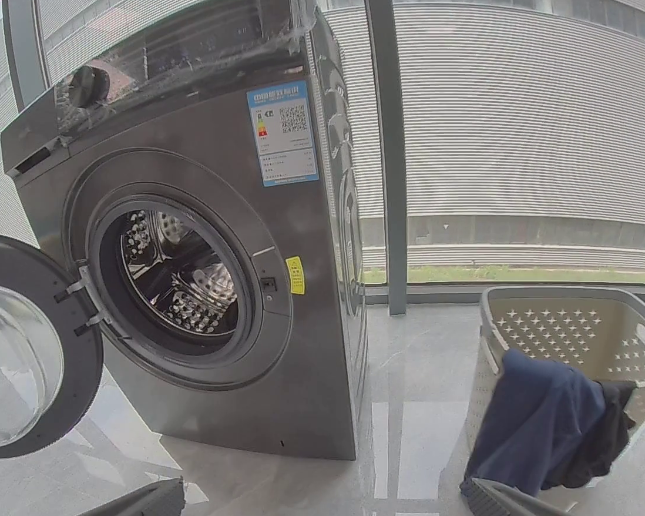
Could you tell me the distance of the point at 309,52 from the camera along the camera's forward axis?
309 mm

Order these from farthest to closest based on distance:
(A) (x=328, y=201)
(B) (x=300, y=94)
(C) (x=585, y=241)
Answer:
1. (C) (x=585, y=241)
2. (A) (x=328, y=201)
3. (B) (x=300, y=94)

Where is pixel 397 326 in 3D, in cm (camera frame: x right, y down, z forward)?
(27.2, 24.0, 106.6)

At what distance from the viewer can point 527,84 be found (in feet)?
2.913

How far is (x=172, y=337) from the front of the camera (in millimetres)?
580

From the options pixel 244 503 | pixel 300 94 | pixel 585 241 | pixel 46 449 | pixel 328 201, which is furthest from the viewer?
pixel 585 241

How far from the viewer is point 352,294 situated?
52.3 cm

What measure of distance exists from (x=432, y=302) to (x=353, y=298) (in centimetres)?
76.0

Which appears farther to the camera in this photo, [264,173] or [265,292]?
[265,292]

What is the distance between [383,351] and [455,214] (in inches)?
22.99

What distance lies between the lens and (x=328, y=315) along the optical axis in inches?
16.78

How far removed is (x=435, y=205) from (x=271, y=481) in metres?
1.038

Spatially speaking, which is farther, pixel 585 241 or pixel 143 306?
pixel 585 241

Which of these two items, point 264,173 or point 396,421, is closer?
point 264,173

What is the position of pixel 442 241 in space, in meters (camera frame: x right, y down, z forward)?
(0.465, -0.074, 1.163)

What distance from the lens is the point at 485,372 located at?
503 millimetres

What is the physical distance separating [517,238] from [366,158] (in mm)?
662

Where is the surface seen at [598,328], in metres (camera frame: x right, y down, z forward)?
(0.621, 0.124, 0.531)

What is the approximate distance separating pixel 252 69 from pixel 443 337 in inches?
37.19

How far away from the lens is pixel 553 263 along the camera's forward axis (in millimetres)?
1111

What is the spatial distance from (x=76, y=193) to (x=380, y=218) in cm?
94.4

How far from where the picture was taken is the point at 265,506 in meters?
0.504

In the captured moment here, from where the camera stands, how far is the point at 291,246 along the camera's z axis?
39.3cm
